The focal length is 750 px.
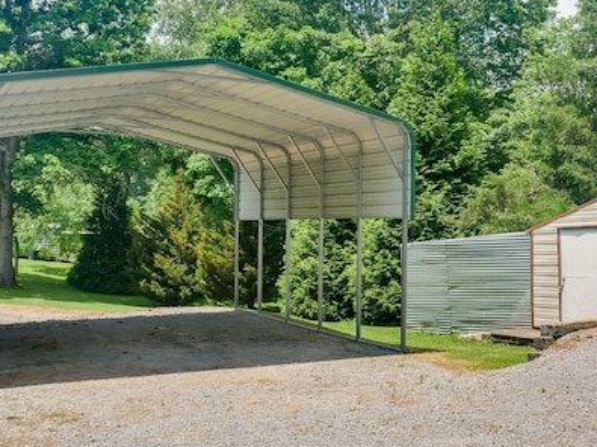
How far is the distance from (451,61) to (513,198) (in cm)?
414

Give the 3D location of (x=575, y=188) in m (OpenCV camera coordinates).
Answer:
(8.10, -1.04, 21.54)

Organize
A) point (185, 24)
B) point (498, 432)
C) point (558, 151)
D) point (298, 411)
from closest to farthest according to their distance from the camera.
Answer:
point (498, 432), point (298, 411), point (558, 151), point (185, 24)

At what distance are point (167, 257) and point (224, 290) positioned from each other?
2579 millimetres

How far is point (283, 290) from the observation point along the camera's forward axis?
1932cm

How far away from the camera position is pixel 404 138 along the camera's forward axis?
468 inches

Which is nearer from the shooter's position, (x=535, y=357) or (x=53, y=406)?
(x=53, y=406)

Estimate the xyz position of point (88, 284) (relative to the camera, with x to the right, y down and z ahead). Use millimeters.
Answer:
(-7037, 2065, 25978)

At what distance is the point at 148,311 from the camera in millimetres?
18404

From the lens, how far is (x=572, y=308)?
13.3 m

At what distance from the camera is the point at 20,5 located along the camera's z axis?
976 inches

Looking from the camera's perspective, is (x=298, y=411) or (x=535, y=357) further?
(x=535, y=357)

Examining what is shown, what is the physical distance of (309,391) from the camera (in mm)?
8933

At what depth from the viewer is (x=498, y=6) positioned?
31.6 metres

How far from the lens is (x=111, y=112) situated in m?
13.9

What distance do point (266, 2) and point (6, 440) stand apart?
2985 cm

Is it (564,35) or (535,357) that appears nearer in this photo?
(535,357)

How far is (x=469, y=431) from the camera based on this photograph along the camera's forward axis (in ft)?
21.9

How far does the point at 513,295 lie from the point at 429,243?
1992 mm

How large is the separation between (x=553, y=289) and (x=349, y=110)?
521 cm

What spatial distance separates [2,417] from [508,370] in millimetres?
5926

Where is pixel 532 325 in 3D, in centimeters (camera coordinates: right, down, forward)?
(443, 193, 1395)

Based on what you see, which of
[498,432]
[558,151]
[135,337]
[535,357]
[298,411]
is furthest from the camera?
[558,151]
